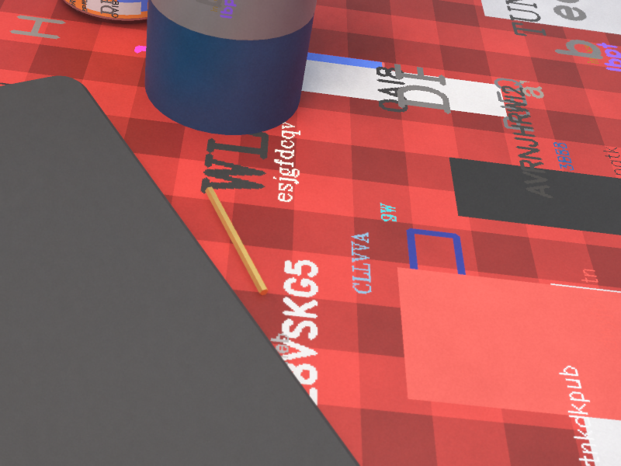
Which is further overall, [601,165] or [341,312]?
[601,165]

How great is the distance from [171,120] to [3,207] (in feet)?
0.276

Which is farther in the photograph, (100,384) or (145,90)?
(145,90)

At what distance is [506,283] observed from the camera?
12.69 inches

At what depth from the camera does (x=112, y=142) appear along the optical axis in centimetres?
32.8

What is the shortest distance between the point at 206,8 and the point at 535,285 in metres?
0.141

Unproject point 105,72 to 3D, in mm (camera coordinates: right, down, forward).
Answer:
(-79, -61, 379)

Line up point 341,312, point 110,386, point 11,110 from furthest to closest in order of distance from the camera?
point 11,110 → point 341,312 → point 110,386

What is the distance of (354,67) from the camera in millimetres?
408

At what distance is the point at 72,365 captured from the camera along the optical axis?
10.10 inches

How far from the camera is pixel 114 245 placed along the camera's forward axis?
29.2 cm

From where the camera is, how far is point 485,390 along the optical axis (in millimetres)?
287

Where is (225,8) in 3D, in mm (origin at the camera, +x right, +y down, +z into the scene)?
(-28, -74, 326)

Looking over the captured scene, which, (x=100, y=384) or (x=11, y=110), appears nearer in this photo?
(x=100, y=384)

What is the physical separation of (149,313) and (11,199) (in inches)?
2.46

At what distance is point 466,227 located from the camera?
341 mm

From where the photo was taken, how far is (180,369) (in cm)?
26.1

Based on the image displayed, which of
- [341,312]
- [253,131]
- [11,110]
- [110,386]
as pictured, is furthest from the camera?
[253,131]

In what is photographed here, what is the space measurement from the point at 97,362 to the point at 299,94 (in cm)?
15.3

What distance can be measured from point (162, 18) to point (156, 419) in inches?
6.01

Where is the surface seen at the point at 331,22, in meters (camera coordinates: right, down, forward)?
(0.009, -0.092, 0.433)

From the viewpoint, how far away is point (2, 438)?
237 millimetres

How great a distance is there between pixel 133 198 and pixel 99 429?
0.089 meters
